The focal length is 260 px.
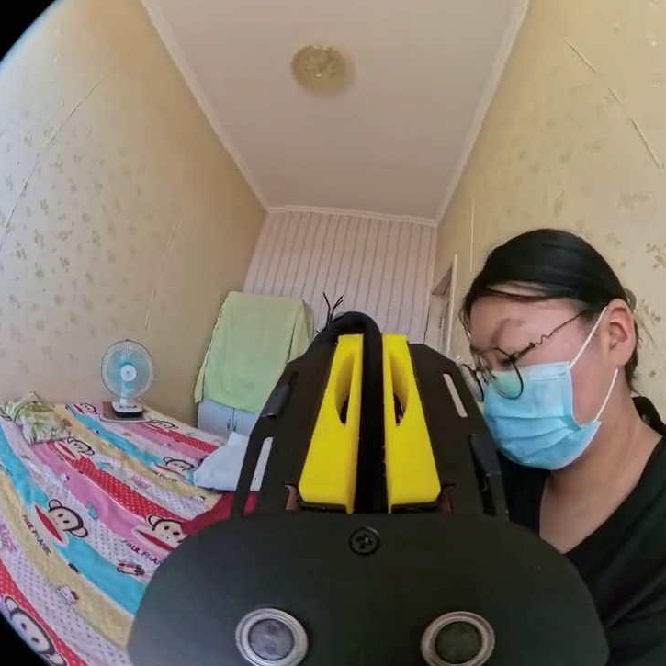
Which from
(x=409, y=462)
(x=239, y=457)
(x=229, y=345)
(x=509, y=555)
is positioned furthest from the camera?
(x=229, y=345)

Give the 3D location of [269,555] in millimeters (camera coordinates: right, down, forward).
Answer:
(-16, 47, 43)

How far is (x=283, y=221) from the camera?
107.51 inches

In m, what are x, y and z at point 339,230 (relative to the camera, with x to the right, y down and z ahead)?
(0.047, -1.085, 2.631)

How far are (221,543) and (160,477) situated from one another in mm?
1181

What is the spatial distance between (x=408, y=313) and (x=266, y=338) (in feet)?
4.420

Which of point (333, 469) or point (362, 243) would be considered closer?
point (333, 469)

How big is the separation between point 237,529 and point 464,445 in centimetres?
6.6

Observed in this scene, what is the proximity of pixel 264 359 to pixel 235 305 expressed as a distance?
59.9 cm

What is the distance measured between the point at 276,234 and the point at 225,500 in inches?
100.18

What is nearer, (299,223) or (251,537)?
(251,537)

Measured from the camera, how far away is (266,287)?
8.621ft

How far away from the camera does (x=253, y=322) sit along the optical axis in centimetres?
234.4

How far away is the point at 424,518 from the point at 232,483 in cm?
105.4

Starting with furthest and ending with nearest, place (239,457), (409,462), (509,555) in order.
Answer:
(239,457), (409,462), (509,555)

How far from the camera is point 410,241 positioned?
2.488 meters

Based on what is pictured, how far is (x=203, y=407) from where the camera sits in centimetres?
218.3

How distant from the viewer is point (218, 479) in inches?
34.21

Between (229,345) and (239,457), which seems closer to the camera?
(239,457)

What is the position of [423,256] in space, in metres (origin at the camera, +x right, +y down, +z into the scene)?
(0.905, -0.781, 2.449)

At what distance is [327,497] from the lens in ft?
0.197

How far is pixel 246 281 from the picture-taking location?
8.736ft

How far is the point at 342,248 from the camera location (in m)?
2.596
